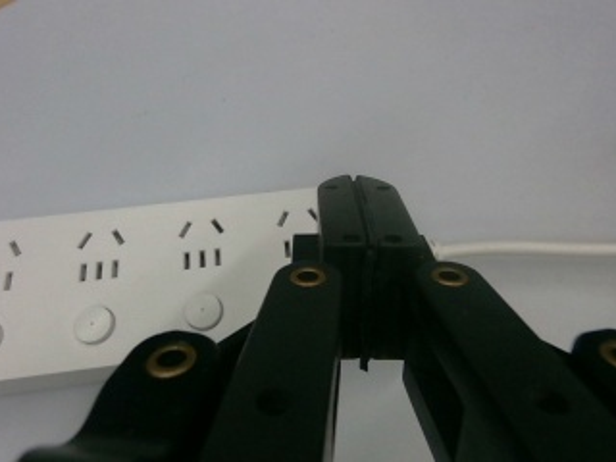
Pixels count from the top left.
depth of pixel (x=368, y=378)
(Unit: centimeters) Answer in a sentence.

The estimated depth of pixel (x=368, y=378) from the camera is 18.6 cm.

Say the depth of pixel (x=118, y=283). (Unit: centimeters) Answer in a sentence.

The z-distance from the camera to pixel (x=118, y=283) is 17.3 cm.

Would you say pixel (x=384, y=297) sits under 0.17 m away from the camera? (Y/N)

Y

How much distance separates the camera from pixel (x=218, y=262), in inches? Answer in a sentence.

Seen from the camera, pixel (x=218, y=262) lies at a depth of 7.0 in.

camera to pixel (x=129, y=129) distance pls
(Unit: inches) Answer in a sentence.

The depth of pixel (x=129, y=129) is 9.6 in.

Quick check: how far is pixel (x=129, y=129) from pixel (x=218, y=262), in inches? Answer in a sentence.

Pixel (x=129, y=129) and pixel (x=218, y=262) sit about 4.6 in from each other.

